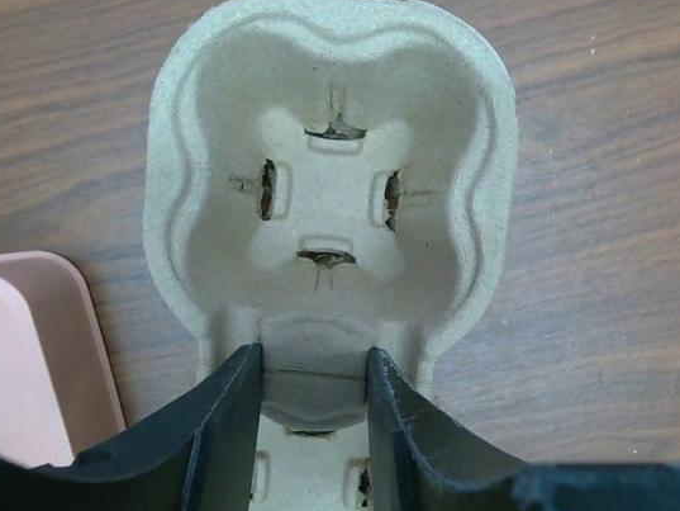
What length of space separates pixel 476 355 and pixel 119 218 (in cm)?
17.5

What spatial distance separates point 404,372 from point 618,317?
13.9 centimetres

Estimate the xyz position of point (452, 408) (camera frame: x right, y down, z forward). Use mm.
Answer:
(54, 73, 232)

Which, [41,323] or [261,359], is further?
[41,323]

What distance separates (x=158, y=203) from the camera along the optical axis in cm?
13.9

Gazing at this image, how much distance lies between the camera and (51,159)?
0.217m

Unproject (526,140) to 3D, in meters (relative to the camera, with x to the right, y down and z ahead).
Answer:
(0.082, -0.051, 0.220)

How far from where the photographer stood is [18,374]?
0.689 feet

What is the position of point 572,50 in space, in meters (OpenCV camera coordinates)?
(0.101, -0.089, 0.216)

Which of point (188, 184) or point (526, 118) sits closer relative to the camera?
point (188, 184)

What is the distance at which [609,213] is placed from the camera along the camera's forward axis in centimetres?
22.4

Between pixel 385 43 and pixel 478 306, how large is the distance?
0.257ft

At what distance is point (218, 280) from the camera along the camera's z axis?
15.1 centimetres

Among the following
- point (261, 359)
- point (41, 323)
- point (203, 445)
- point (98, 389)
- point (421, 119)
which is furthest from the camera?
point (98, 389)

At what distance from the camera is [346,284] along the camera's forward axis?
16.2 cm

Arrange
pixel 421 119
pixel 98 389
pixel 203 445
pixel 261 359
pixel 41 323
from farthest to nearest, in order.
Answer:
pixel 98 389, pixel 41 323, pixel 421 119, pixel 261 359, pixel 203 445

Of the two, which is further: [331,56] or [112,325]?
[112,325]

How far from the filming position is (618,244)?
22.5 centimetres

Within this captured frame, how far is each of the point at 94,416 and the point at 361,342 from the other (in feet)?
0.453

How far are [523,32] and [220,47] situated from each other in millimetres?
141

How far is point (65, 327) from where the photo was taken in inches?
7.99

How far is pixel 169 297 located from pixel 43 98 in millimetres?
135

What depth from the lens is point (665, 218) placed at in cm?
22.4
